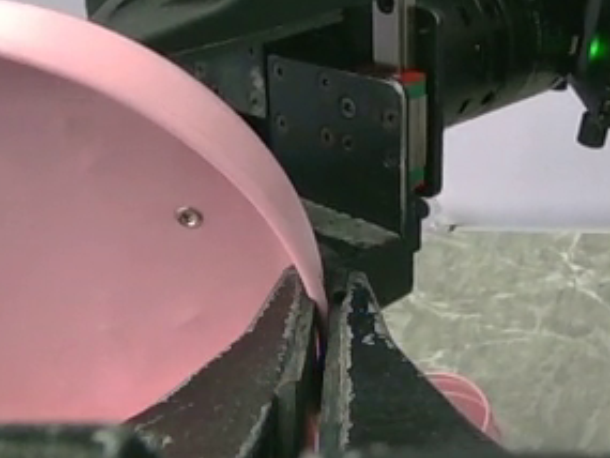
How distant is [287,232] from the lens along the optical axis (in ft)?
0.421

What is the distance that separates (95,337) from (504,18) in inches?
6.36

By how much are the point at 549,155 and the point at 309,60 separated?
30.39 inches

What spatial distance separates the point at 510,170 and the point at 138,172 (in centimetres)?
88.4

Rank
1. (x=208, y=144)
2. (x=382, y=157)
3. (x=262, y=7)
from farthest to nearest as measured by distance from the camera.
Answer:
(x=382, y=157), (x=262, y=7), (x=208, y=144)

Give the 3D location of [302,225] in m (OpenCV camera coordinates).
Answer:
(0.000, -0.001, 0.136)

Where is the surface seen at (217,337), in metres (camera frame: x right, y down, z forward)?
(-0.017, 0.021, 0.166)

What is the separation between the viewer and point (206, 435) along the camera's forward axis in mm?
79

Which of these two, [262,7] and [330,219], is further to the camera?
[330,219]

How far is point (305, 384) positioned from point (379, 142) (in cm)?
12.8

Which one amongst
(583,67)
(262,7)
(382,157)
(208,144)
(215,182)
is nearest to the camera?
(208,144)

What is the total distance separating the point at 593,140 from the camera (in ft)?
0.942

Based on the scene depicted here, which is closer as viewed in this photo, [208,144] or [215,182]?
[208,144]

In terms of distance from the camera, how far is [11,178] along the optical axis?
0.157m

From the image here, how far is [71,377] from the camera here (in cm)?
17.6

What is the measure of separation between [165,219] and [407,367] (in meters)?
0.070

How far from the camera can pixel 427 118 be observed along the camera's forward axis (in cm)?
21.7

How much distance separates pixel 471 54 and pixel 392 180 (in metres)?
0.060

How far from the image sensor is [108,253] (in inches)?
6.45

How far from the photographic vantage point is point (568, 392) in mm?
734

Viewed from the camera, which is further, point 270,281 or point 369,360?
point 270,281

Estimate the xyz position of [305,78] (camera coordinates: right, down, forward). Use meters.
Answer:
(0.000, -0.041, 0.227)

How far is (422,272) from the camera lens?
98.6 cm
